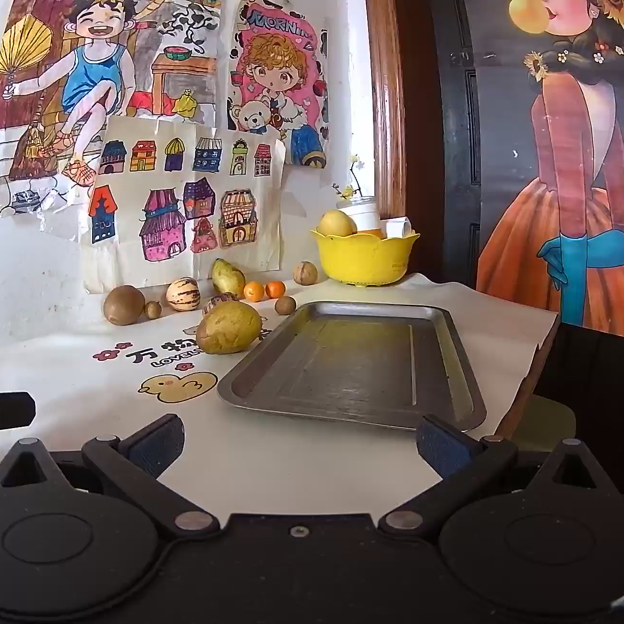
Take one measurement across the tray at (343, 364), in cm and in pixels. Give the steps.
Real size ≈ 20.4 cm
Opposite edges: (243, 358), (472, 371)
Size in pixels = √((472 - 243)² + (371 - 358)²) = 229 px
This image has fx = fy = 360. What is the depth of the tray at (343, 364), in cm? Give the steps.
Distance from the camera = focal length × real size / size in pixels = 360 × 20.4 / 229 = 32.1 cm
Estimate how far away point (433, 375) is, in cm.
31.2
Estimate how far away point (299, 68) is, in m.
0.588
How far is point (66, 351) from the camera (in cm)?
36.5
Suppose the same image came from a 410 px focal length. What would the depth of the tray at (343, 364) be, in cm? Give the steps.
Distance from the camera = focal length × real size / size in pixels = 410 × 20.4 / 229 = 36.5 cm
